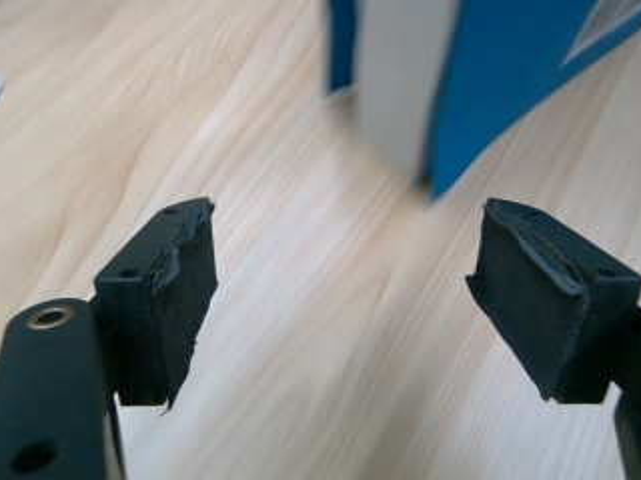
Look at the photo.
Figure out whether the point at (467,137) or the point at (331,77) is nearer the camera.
the point at (467,137)
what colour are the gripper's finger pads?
Black
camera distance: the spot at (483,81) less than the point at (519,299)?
nope
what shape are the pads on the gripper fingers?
They're roughly rectangular blocks with worn edges.
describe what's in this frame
Two gripper fingers are open over a light wood-grain surface, with a blurry, partly cropped item near the top edge.
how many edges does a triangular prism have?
A triangular prism has nine edges.
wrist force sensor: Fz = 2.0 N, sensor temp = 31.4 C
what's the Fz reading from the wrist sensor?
2.0 N
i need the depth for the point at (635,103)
about 19.3 cm
